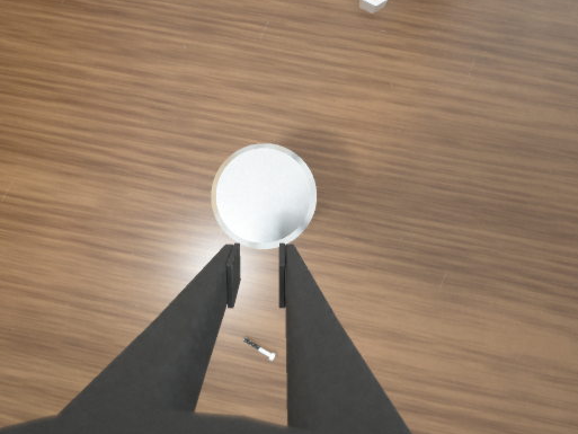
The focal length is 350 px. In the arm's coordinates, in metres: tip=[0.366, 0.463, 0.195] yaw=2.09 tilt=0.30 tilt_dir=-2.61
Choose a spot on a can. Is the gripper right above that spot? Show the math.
Can: pixel (264, 196)
Where the gripper would land: (273, 239)
Gap right in the image ~ -0.001 m
Gap up in the image ~ 0.033 m
Image right, in the arm's axes = (cos(yaw), sin(yaw)) = (cos(2.09), sin(2.09)) = (-0.496, 0.868)
Image up, in the arm's axes = (-sin(yaw), cos(yaw)) = (-0.868, -0.496)
Move = gap right * image right + gap up * image up = -0.001 * (-0.496, 0.868) + 0.033 * (-0.868, -0.496) = (-0.028, -0.017) m
Goal = tip + move = (0.366, 0.463) + (-0.028, -0.017) = (0.338, 0.446) m
Length of the move = sqrt((-0.028)**2 + (-0.017)**2) = 0.033 m
Lined up (within 0.02 m)? 0.033 >= 0.02, so no
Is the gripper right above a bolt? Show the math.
Bolt: pixel (260, 348)
Where the gripper would land: (273, 239)
Gap right in the image ~ -0.011 m
Gap up in the image ~ -0.095 m
Image right, in the arm's axes = (cos(yaw), sin(yaw)) = (cos(2.09), sin(2.09)) = (-0.496, 0.868)
Image up, in the arm's axes = (-sin(yaw), cos(yaw)) = (-0.868, -0.496)
Move = gap right * image right + gap up * image up = -0.011 * (-0.496, 0.868) + (-0.095) * (-0.868, -0.496) = (0.088, 0.038) m
Goal = tip + move = (0.366, 0.463) + (0.088, 0.038) = (0.454, 0.501) m
Length of the move = sqrt(0.088**2 + 0.038**2) = 0.096 m
Lined up (within 0.02 m)? 0.096 >= 0.02, so no
